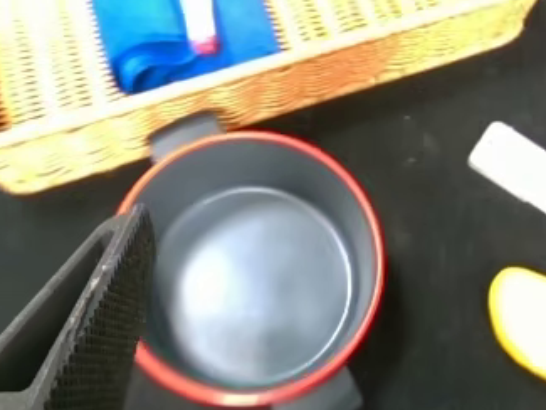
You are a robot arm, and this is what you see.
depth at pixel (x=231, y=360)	13.0 inches
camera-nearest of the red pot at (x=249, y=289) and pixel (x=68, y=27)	The red pot at (x=249, y=289)
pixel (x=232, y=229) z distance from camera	14.2 inches
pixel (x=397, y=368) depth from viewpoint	12.9 inches
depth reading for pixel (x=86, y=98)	15.1 inches
